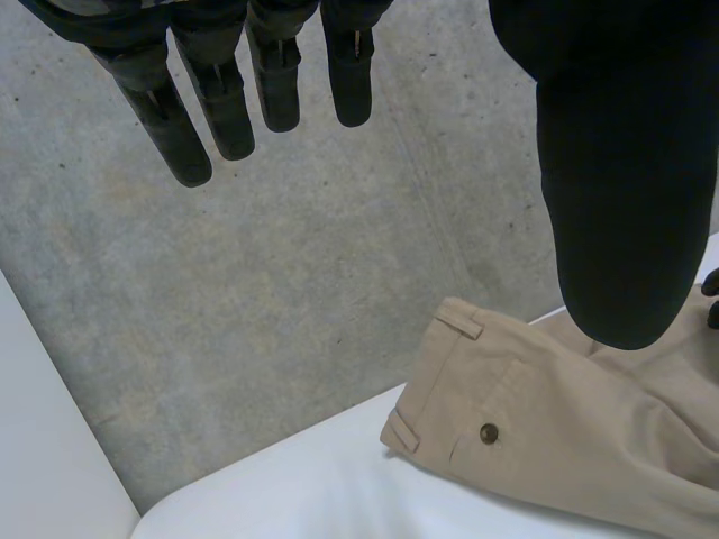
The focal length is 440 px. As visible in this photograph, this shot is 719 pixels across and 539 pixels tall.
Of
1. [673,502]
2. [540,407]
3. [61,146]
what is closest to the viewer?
[673,502]

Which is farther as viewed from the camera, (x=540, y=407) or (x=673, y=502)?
(x=540, y=407)

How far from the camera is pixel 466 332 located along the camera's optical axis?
42.8 centimetres

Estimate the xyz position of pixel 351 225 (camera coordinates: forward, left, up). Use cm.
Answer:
(63.2, 1.4, 6.9)

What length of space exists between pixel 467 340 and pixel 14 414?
49.3cm

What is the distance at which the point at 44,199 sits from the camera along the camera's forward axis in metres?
0.568

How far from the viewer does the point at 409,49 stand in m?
0.619

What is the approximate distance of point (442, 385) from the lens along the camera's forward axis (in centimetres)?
43.9

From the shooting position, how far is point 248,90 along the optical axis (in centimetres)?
59.1

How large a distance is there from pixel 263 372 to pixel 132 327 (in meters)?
0.190

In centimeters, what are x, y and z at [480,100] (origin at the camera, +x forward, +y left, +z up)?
(64.2, -17.5, 25.3)

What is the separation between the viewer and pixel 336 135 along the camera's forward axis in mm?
616

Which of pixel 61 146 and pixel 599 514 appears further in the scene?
pixel 61 146

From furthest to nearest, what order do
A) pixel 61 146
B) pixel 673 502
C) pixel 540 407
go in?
pixel 61 146
pixel 540 407
pixel 673 502

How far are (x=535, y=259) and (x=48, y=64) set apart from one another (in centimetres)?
71.9

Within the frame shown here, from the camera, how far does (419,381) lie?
0.463 meters

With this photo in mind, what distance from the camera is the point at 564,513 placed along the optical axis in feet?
1.108

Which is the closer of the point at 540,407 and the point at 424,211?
the point at 540,407

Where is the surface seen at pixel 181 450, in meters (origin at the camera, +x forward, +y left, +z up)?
(0.629, 0.257, -0.256)

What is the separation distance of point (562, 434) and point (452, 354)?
130mm

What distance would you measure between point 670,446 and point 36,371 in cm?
66.1

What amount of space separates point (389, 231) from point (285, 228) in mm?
148

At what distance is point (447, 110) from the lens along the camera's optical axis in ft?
2.088
